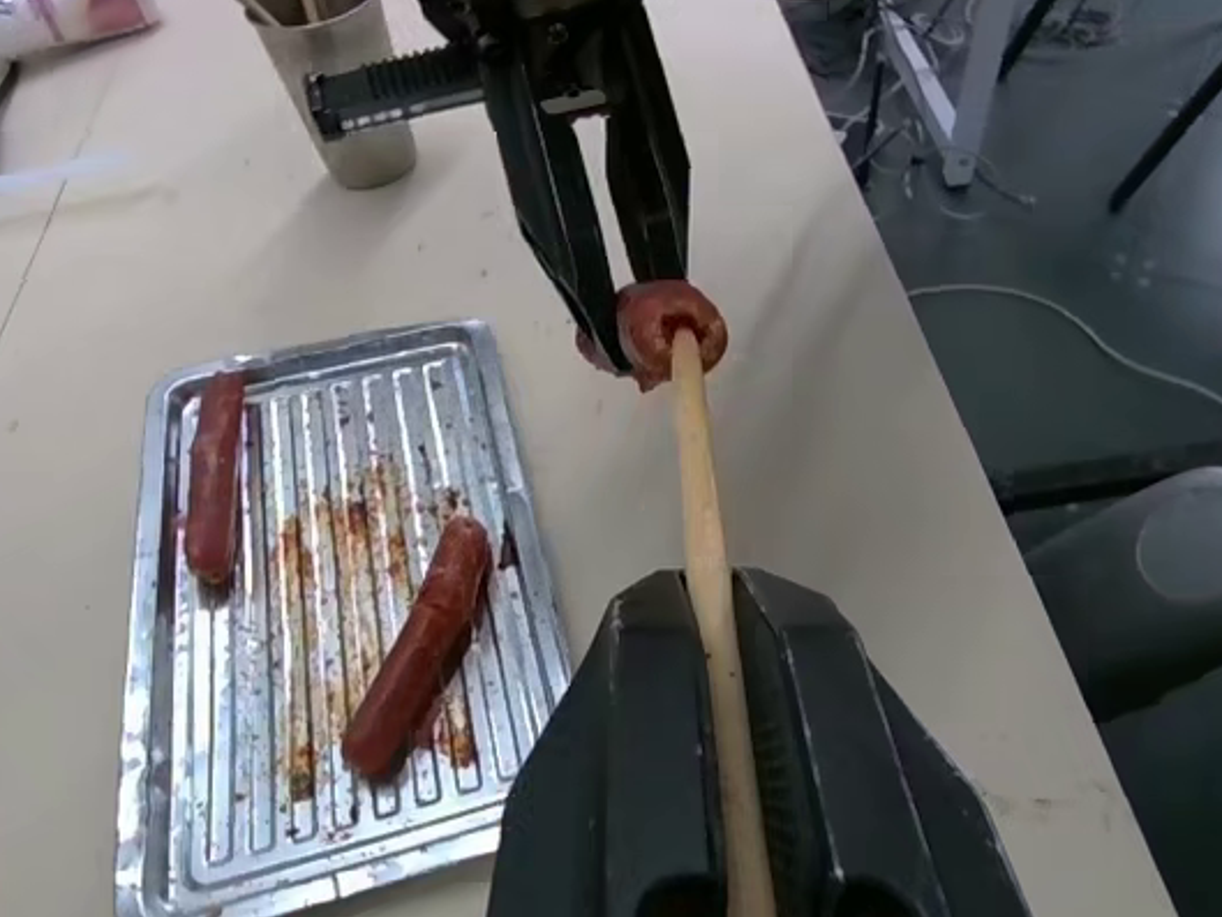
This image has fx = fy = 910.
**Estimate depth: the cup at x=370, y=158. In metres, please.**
About 0.445 m.

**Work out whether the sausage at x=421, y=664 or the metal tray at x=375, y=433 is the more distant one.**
The metal tray is further.

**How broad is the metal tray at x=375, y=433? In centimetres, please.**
Around 14.1 cm, I'd say.

